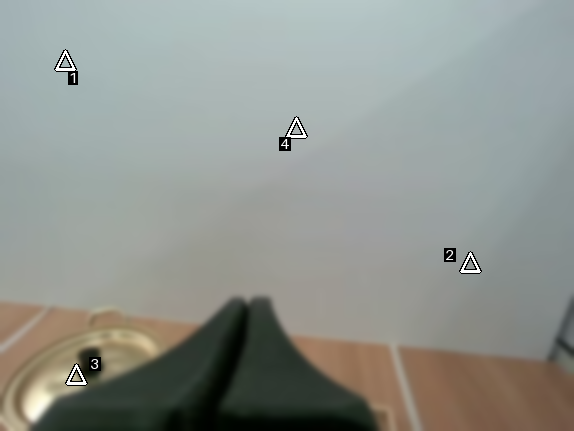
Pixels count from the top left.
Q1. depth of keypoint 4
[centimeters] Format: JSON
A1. {"answer_cm": 48.4}

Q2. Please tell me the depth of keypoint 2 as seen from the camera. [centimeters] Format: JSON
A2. {"answer_cm": 53.7}

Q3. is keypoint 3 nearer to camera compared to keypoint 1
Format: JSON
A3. {"answer": true}

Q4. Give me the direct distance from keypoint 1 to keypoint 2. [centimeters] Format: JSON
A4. {"answer_cm": 65.7}

